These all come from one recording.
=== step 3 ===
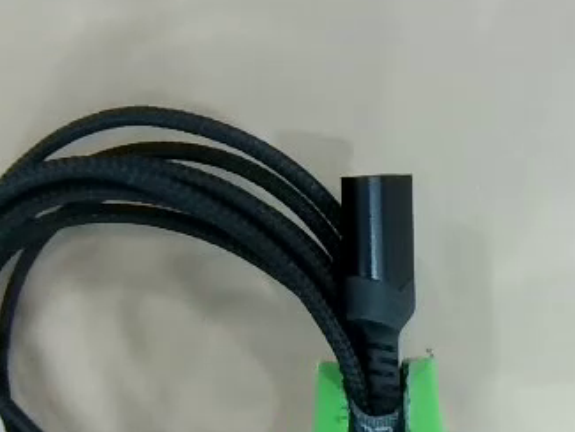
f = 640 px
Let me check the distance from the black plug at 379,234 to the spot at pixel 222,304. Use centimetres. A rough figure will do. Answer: about 7 centimeters
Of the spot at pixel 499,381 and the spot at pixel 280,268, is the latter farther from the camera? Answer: no
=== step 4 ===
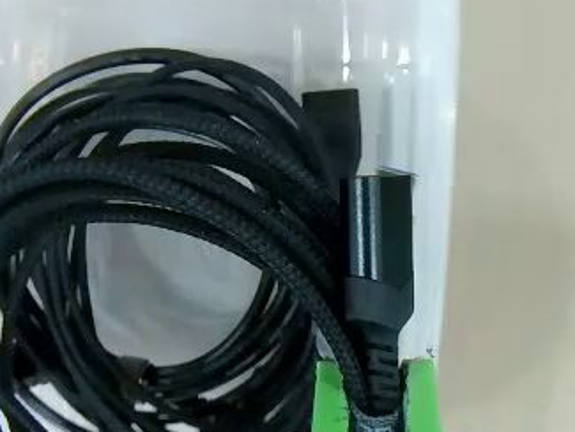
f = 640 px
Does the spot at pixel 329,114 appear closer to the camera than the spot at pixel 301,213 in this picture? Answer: no
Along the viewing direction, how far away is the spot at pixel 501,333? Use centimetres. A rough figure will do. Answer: about 30 centimeters
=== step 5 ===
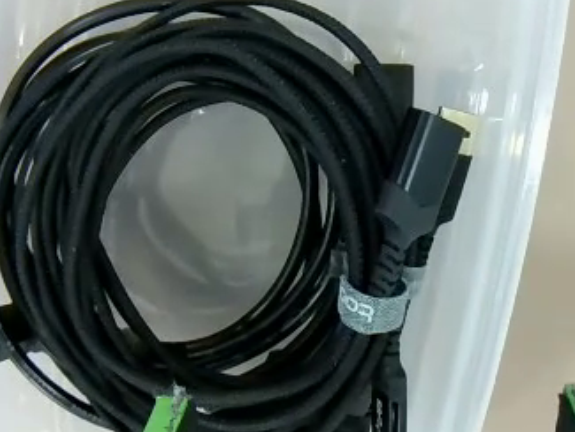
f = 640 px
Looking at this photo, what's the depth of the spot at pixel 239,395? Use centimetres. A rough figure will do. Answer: about 22 centimeters
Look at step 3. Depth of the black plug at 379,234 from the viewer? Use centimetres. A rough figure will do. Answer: about 12 centimeters
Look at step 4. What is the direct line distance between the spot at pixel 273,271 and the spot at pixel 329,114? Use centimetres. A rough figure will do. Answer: about 13 centimeters
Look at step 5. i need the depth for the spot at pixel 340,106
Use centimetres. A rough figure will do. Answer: about 19 centimeters
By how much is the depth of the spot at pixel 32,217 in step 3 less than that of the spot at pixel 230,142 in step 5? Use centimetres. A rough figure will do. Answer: 11 centimeters
